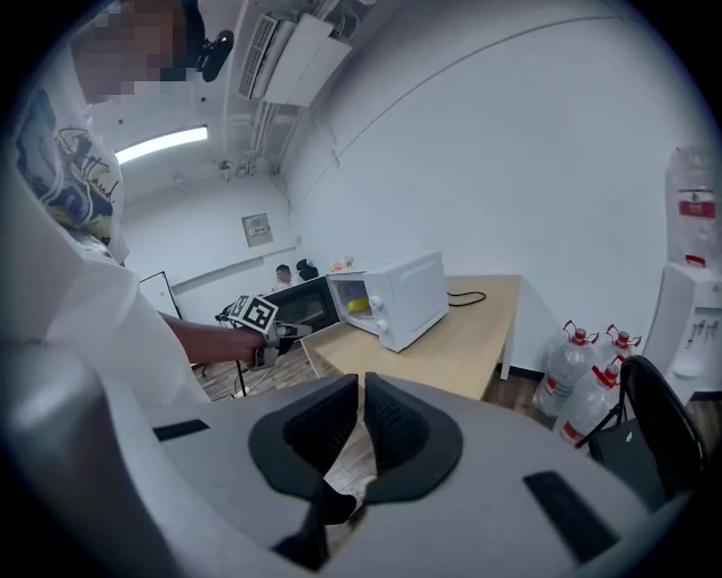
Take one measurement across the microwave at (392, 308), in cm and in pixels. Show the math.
Actual size ≈ 24.9 cm
Edge pixels: (383, 264), (401, 350)
Size in the image = √((401 - 383)² + (350 - 264)²) = 88 px
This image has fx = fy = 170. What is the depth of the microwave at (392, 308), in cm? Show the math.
Distance from the camera = focal length × actual size / size in the image = 170 × 24.9 / 88 = 48.1 cm
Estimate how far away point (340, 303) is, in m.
0.80
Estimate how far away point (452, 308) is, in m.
0.66
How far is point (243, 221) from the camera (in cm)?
262.9
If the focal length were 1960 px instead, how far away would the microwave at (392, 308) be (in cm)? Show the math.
Distance from the camera = focal length × actual size / size in the image = 1960 × 24.9 / 88 = 554.6 cm
